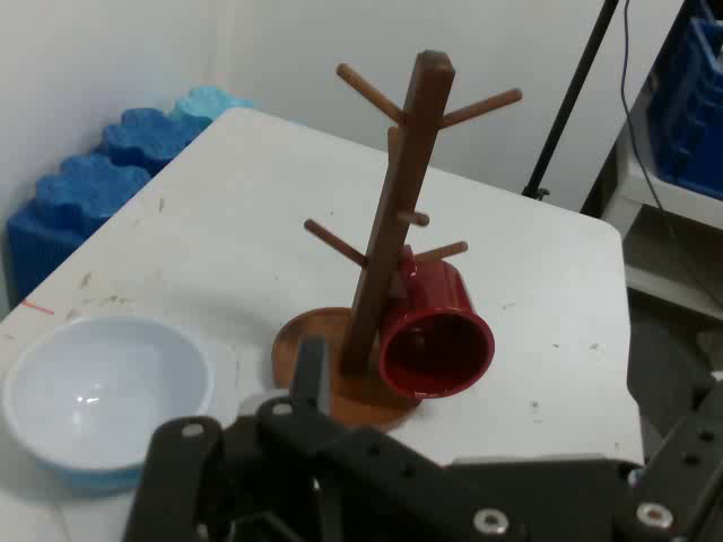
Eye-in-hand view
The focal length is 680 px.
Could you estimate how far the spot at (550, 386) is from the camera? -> Maybe 70.3 cm.
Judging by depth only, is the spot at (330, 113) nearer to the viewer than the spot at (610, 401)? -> Nope.
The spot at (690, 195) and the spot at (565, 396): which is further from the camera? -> The spot at (690, 195), it's more distant.
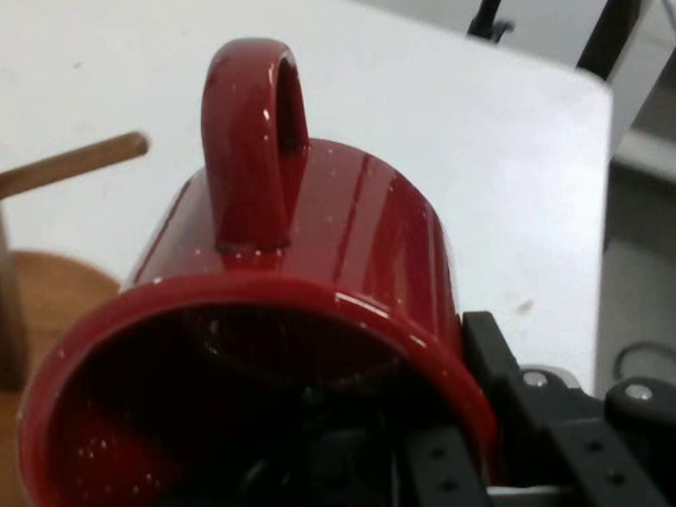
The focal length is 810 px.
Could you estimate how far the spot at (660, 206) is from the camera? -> Maybe 160.3 cm.
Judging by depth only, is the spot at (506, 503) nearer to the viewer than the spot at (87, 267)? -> Yep.
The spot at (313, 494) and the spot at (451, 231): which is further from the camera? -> The spot at (451, 231), it's more distant.
